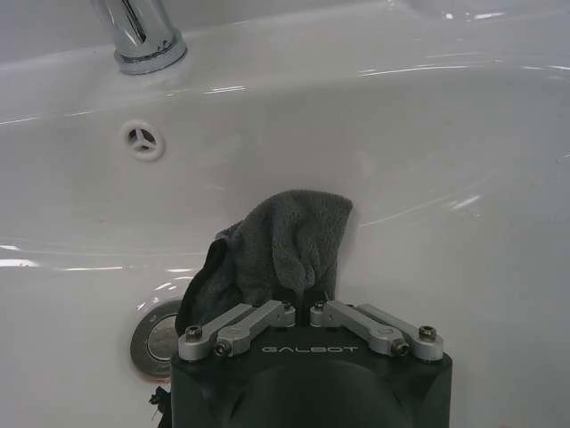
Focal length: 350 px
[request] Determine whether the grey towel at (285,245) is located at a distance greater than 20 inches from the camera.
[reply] no
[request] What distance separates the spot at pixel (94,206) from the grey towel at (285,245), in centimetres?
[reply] ~15.7 centimetres
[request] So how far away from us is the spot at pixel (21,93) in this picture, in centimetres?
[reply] 23.9 centimetres or so.
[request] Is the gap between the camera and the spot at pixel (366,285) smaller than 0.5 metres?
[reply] yes
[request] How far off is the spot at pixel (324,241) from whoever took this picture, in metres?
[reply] Roughly 0.193 metres.
